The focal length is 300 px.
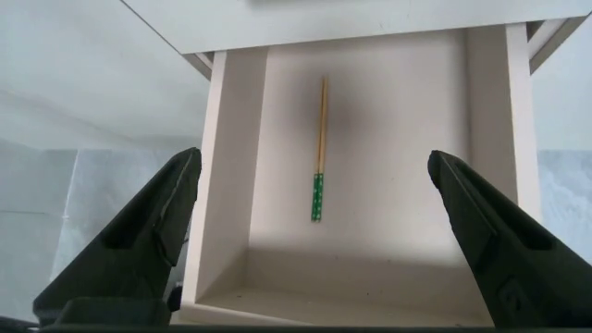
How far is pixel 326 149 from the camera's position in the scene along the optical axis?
46.2cm

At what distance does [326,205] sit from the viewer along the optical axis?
44.9 cm

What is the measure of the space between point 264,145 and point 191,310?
0.835ft

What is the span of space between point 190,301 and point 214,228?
0.082m

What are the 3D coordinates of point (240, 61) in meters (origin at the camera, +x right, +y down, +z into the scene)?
(-0.072, -0.143, 0.409)

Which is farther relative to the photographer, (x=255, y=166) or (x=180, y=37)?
(x=255, y=166)

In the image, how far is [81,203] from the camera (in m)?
1.002

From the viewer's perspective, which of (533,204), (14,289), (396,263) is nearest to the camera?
(533,204)

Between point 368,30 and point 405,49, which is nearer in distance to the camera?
point 368,30

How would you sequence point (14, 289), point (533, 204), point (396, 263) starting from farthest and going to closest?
point (14, 289)
point (396, 263)
point (533, 204)

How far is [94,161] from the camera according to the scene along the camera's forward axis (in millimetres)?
1007

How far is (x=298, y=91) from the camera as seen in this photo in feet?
1.596

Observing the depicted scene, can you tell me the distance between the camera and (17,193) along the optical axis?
2.963ft

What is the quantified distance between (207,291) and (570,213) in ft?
2.524

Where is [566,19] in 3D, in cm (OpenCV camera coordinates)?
(25.2, -13.5, 27.3)

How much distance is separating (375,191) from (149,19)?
35.0 cm

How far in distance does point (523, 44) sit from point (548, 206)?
550mm

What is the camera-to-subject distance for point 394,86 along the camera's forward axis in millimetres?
453

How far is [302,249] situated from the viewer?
1.468ft

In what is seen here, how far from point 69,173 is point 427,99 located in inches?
44.80

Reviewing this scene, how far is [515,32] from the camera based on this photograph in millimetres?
295

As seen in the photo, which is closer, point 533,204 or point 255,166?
point 533,204

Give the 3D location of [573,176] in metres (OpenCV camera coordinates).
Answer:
(0.625, 0.021, 0.662)
